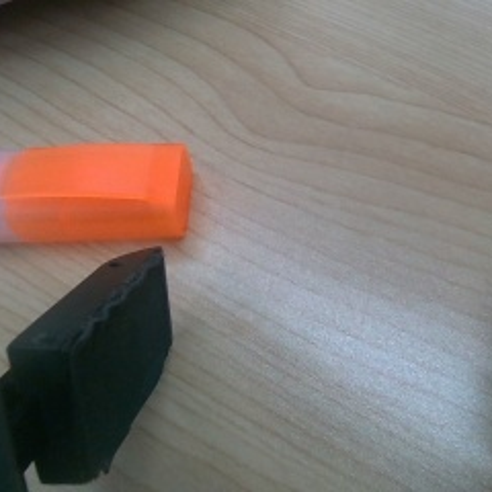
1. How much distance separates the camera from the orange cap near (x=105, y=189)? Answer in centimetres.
10.3 centimetres
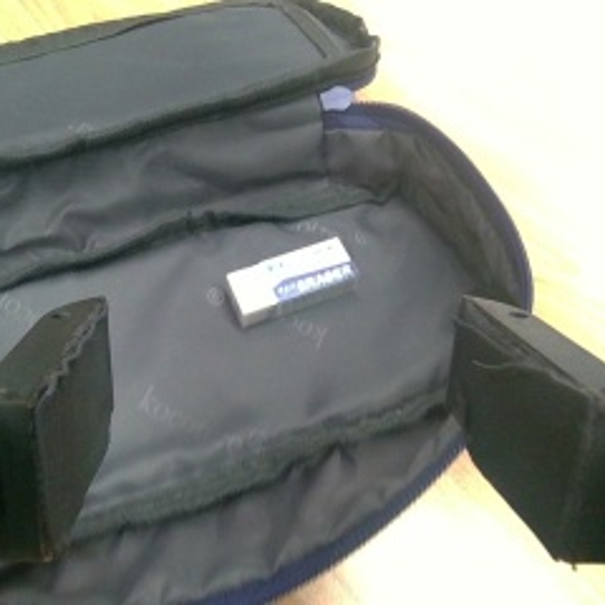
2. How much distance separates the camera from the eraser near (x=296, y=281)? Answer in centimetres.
18.7 centimetres
